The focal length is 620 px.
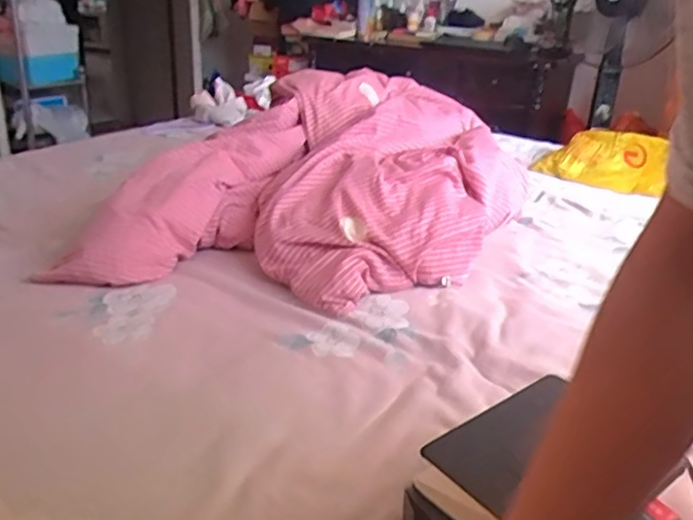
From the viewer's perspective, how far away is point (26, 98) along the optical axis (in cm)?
259.1

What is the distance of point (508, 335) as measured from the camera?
0.86 metres

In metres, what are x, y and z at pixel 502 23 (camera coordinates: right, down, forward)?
(0.637, -0.966, 2.518)

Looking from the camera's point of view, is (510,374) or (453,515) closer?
(453,515)

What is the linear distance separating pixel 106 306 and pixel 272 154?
429 millimetres

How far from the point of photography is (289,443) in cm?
66.3

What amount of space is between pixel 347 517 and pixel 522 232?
76.9 cm

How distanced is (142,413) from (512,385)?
17.44 inches

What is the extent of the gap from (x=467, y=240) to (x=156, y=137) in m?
1.18

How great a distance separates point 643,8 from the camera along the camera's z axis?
2.01m

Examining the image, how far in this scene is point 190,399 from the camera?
2.373ft

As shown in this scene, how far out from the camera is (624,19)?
199.9cm

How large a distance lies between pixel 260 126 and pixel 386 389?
0.62 m

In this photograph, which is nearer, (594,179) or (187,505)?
(187,505)

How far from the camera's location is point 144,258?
97.0 centimetres

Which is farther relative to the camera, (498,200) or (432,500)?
(498,200)

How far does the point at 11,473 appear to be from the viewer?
56.7cm

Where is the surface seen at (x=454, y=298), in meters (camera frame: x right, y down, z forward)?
(0.166, 0.059, 0.942)

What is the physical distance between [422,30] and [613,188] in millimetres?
1454

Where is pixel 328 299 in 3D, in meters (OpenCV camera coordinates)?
(-0.026, 0.058, 0.904)

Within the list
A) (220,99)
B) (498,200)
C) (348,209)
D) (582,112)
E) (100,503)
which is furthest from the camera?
(582,112)

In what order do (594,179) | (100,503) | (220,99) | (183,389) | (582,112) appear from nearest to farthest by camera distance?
(100,503), (183,389), (594,179), (220,99), (582,112)

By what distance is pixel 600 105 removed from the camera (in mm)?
2109
